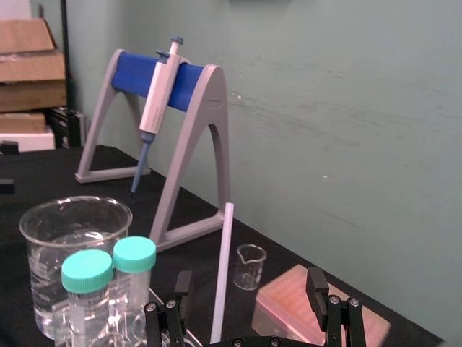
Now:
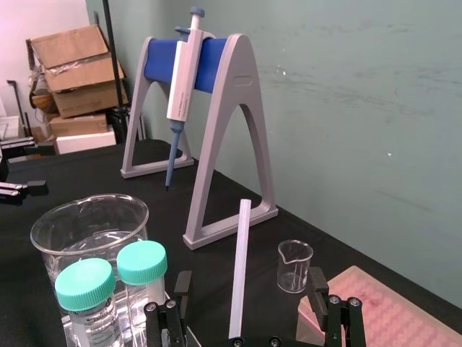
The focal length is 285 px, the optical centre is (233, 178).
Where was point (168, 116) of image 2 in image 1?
[141, 128]
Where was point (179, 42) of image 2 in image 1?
[158, 63]
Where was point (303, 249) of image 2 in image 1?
[258, 251]
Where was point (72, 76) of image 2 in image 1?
[9, 69]
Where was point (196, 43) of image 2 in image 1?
[174, 66]
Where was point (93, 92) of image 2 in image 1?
[32, 90]
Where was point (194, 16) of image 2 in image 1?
[174, 43]
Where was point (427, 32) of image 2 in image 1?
[356, 82]
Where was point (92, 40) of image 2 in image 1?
[35, 34]
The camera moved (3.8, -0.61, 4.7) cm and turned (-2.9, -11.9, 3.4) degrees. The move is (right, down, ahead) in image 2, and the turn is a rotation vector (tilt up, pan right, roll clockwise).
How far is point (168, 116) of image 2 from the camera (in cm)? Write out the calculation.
Match in image 1: (141, 128)
Lens distortion: small
Without the rotation = (141, 128) rotated by (2.9, 11.9, -3.4) degrees = (199, 119)
Parallax in x = 199 − 168 = 31 px
Pixels from centre = 199 − 233 = -34 px
Depth = (focal length × move right − pixels from centre × move ahead) / parallax = (285 × 3.8 − (-34) × 4.7) / 31 = (1083 − (-159.8)) / 31 = 1242.8 / 31 = 40.1 cm
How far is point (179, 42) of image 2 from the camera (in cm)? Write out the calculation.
Match in image 1: (158, 63)
Lens distortion: small
Without the rotation = (158, 63) rotated by (2.9, 11.9, -3.4) degrees = (211, 53)
Parallax in x = 211 − 179 = 32 px
Pixels from centre = 211 − 233 = -22 px
Depth = (focal length × move right − pixels from centre × move ahead) / parallax = (285 × 3.8 − (-22) × 4.7) / 32 = (1083 − (-103.4)) / 32 = 1186.4 / 32 = 37.1 cm
